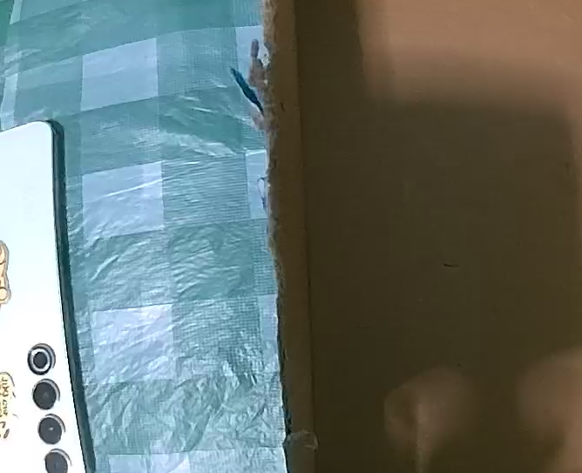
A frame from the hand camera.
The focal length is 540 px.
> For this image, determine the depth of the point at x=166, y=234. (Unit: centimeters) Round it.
21 cm.
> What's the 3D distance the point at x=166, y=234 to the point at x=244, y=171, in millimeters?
39 mm.
